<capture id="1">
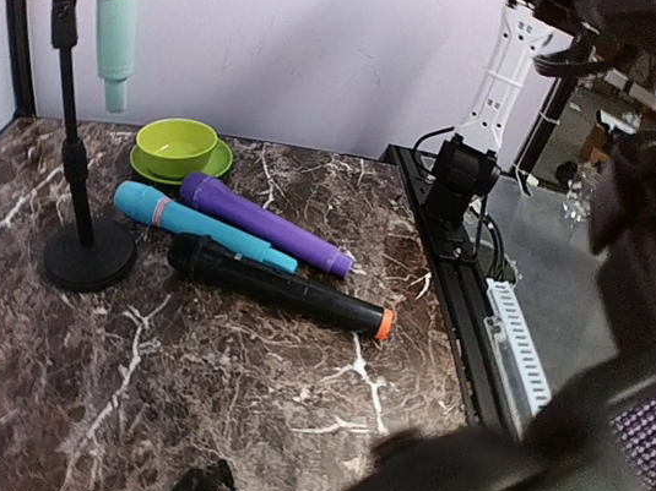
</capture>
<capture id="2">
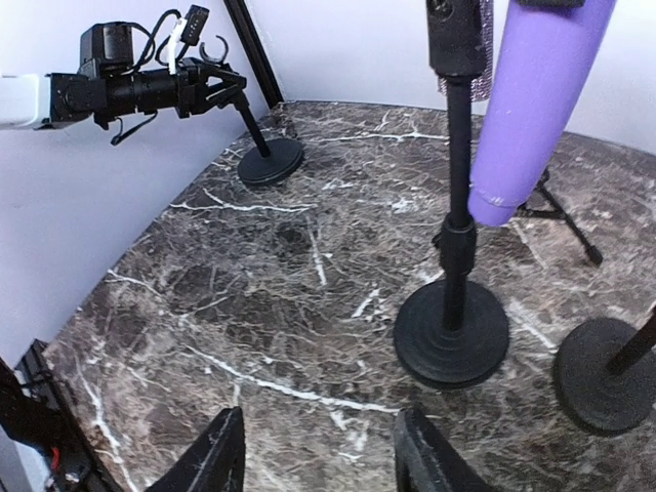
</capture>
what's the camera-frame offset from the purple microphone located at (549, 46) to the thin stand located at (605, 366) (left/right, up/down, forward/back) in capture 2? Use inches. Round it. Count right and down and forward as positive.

[7, 6, 5]

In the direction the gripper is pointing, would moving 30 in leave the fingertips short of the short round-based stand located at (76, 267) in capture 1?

no

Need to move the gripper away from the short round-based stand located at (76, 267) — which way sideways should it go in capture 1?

right

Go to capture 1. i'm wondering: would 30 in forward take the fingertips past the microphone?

yes

